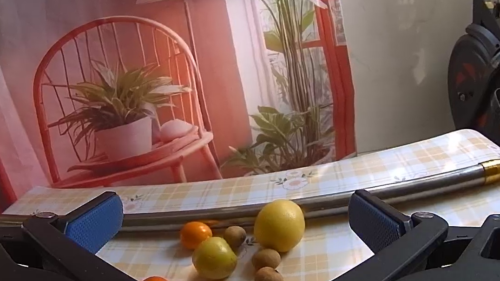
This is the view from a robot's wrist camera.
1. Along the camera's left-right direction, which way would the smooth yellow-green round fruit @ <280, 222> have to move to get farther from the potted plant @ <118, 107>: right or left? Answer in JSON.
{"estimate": "right"}
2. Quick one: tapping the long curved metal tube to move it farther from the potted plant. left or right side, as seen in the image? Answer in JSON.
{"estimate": "left"}
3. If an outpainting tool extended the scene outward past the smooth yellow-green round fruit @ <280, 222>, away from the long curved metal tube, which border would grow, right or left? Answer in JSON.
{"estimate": "left"}
